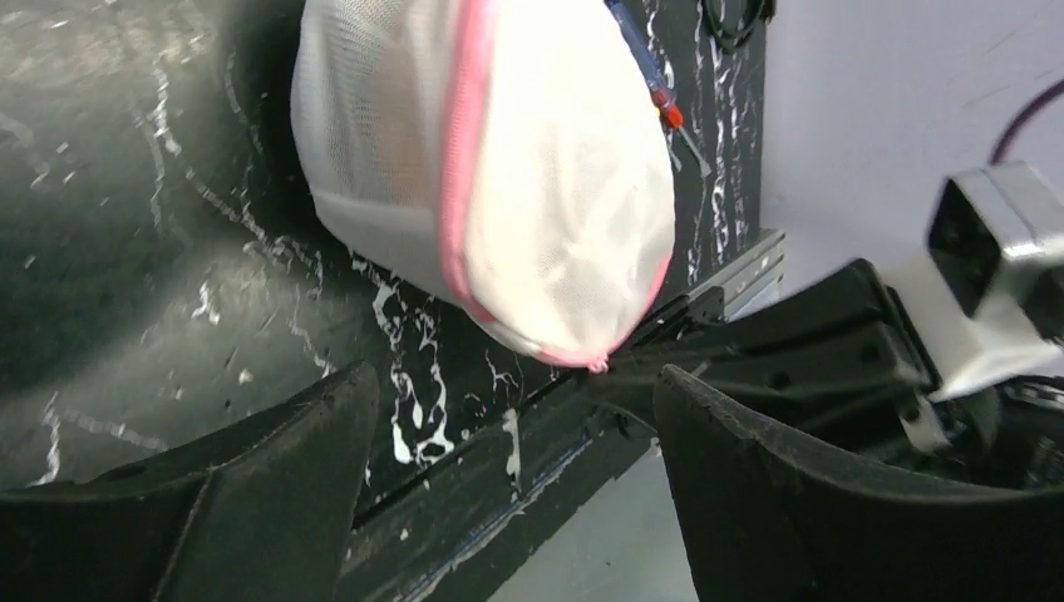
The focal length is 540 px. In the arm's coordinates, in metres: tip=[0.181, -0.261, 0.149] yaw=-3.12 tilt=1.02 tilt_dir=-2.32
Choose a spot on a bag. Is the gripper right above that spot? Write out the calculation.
Bag: pixel (482, 147)
Where the gripper would land: (284, 302)
Offset right in the image ~ 0.011 m
Offset up in the image ~ 0.061 m
Image right, in the arm's axes = (cos(yaw), sin(yaw)) = (cos(-3.12), sin(-3.12)) = (-1.000, -0.022)
Image up, in the arm's axes = (-sin(yaw), cos(yaw)) = (0.022, -1.000)
Move = offset right * image right + offset up * image up = 0.011 * (-1.000, -0.022) + 0.061 * (0.022, -1.000) = (-0.010, -0.061) m
Goal = tip + move = (0.181, -0.261) + (-0.010, -0.061) = (0.171, -0.322) m
Length of the move = sqrt((-0.010)**2 + (-0.061)**2) = 0.062 m
Lined up (within 0.02 m)? 0.062 >= 0.02, so no
